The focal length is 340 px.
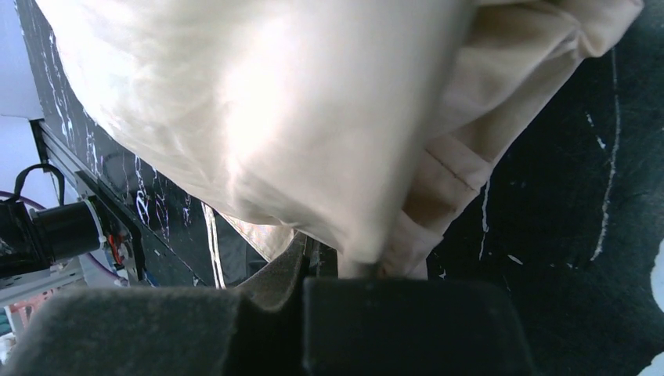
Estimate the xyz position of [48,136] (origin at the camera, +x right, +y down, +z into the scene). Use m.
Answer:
(-0.463, -0.089, 0.548)

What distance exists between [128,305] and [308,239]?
0.09m

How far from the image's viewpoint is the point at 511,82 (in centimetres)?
8.0

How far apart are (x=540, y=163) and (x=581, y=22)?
0.03 m

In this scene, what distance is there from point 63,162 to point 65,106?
144 mm

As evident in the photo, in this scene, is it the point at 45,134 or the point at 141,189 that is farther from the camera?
the point at 45,134

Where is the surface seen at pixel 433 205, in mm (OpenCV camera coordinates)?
(31, 4, 105)

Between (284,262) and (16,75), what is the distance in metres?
0.69

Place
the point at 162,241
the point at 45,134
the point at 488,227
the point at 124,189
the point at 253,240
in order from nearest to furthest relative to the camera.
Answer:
the point at 488,227 < the point at 253,240 < the point at 162,241 < the point at 124,189 < the point at 45,134

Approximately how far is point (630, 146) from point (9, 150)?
2.582 feet

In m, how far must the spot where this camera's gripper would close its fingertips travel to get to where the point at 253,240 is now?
0.05

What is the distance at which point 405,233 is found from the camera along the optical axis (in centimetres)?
10.5

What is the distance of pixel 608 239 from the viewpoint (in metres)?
0.09

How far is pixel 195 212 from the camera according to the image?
242 mm

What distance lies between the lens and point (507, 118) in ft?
0.29

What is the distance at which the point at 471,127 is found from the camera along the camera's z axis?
0.09 meters

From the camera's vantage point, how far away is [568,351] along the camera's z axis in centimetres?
9.8

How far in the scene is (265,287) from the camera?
0.08 metres

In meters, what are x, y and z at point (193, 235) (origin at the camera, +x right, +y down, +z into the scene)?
(-0.104, 0.033, 0.255)

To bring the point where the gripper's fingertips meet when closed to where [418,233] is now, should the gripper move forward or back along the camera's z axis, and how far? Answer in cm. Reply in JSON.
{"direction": "back", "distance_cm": 4.3}

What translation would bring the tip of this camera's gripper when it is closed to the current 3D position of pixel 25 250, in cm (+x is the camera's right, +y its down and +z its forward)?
(-30.0, 4.1, 18.7)

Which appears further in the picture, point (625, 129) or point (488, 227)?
point (488, 227)

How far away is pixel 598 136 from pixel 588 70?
0.02 meters

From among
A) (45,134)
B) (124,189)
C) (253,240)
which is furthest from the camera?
(45,134)

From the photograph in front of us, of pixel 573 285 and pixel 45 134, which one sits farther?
pixel 45 134

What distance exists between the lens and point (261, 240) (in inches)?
7.14

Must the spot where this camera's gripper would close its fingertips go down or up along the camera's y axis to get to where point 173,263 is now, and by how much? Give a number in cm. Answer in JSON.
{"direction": "down", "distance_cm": 4.7}
